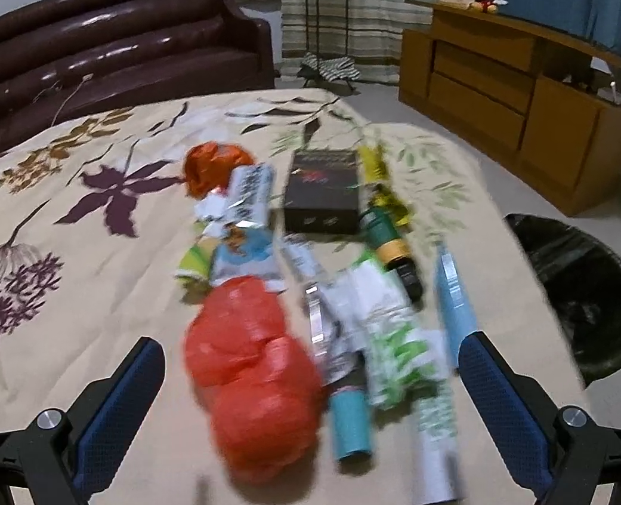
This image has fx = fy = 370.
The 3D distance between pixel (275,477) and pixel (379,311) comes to 0.090 m.
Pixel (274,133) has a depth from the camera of 0.377 m.
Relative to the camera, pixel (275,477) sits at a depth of 0.133 m.
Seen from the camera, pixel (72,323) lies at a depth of 0.189 m.
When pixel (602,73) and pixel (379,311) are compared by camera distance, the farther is pixel (602,73).
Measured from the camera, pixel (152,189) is 0.296 m away.
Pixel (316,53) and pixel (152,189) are 2.148 m apart.
